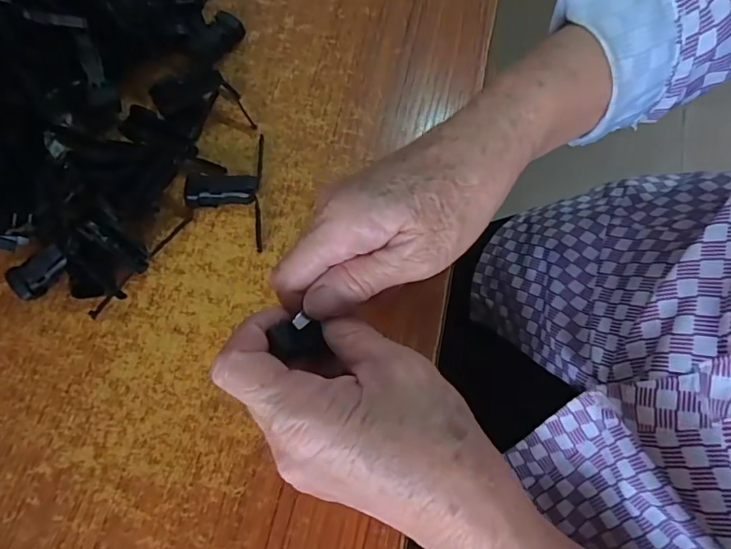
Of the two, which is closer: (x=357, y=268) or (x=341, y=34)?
(x=357, y=268)

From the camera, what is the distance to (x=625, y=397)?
0.907ft

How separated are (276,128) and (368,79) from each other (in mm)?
78

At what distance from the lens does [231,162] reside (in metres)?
0.329

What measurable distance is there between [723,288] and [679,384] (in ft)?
0.184

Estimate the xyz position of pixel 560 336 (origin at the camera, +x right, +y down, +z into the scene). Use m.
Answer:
(0.147, 0.047, 0.361)

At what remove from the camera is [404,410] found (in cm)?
18.3

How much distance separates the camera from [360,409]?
0.180 meters

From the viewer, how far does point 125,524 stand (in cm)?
25.2

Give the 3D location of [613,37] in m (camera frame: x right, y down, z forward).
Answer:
(0.113, -0.108, 0.219)

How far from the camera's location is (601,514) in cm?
32.4

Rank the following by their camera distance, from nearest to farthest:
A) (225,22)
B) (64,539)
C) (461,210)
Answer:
(461,210)
(64,539)
(225,22)

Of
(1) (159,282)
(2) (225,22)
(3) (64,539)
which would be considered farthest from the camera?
(2) (225,22)

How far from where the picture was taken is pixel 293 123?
34.0 cm

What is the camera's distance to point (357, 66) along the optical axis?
1.168ft

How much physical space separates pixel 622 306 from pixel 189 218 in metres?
0.292

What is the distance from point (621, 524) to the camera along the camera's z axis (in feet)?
1.034

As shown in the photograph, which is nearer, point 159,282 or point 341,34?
point 159,282

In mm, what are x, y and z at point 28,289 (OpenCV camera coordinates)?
(-199, 9, 282)

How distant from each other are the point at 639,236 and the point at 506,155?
0.195 meters

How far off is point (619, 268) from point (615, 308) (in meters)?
0.034

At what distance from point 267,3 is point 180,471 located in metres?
0.343

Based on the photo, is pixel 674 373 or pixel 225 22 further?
pixel 225 22
